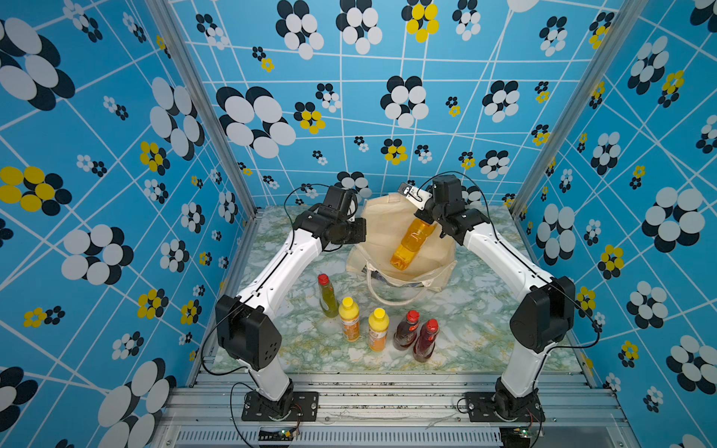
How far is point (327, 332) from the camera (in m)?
0.890
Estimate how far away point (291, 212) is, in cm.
122.0
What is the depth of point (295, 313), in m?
0.929
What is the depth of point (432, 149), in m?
1.046
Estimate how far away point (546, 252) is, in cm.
106.6
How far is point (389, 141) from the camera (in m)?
1.016
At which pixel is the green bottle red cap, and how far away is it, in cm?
(329, 304), 81.9 cm
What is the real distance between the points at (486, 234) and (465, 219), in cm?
5.9
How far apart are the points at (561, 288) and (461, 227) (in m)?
0.214
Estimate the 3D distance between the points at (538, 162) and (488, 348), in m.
0.717
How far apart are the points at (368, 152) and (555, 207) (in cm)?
72.2
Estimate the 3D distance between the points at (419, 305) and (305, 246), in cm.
54.8
